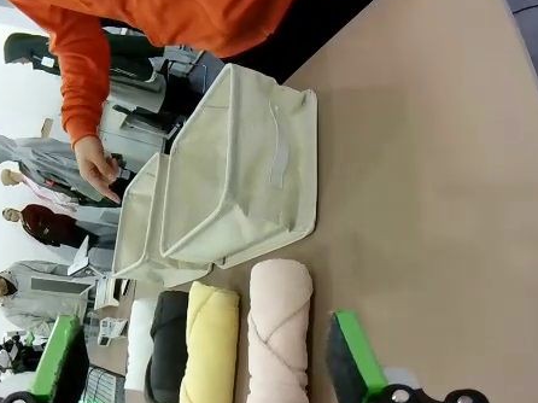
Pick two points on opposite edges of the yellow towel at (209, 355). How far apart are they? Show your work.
Real span ≈ 7.1 cm
Opposite edges: (188, 354), (235, 358)
Apparent span = sqrt((235 - 188)^2 + (358 - 354)^2) = 47 px
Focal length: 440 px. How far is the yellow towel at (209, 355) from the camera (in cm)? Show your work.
Distance from the camera = focal length * real span / apparent span = 440 * 7.1 / 47 = 66.5 cm
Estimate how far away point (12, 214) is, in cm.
488.9
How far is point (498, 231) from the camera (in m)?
0.298
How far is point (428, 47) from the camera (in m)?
0.404
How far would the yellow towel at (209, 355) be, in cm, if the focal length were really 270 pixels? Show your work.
Distance from the camera = focal length * real span / apparent span = 270 * 7.1 / 47 = 40.8 cm
